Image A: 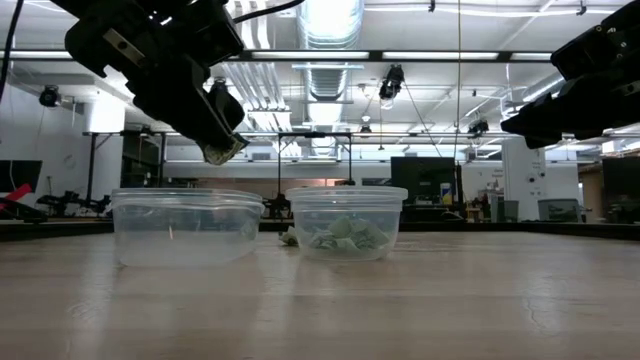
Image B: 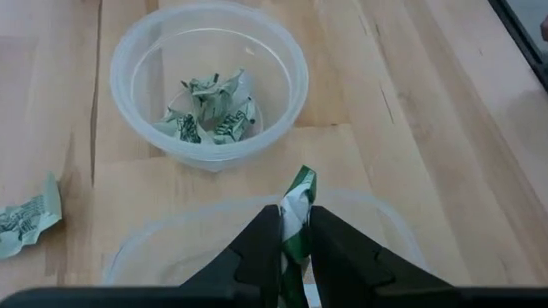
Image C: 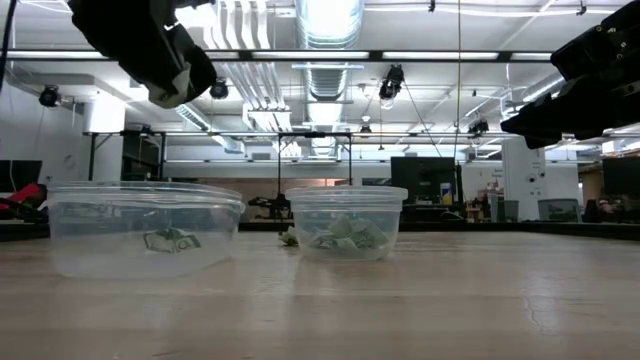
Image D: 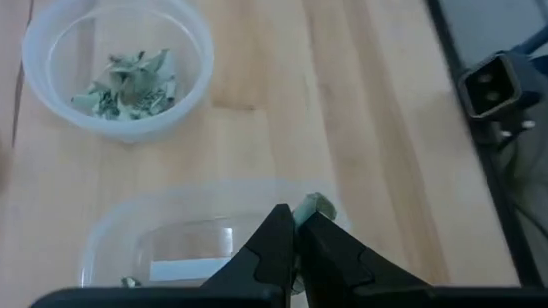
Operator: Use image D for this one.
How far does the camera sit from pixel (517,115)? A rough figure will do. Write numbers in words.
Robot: thirty centimetres
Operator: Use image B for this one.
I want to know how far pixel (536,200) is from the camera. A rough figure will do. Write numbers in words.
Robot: twenty-five centimetres
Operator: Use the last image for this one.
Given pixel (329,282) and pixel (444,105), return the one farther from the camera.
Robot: pixel (444,105)
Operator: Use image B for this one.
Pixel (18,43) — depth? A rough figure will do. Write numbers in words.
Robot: twenty-five centimetres
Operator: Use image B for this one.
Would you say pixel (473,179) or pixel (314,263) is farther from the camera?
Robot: pixel (473,179)
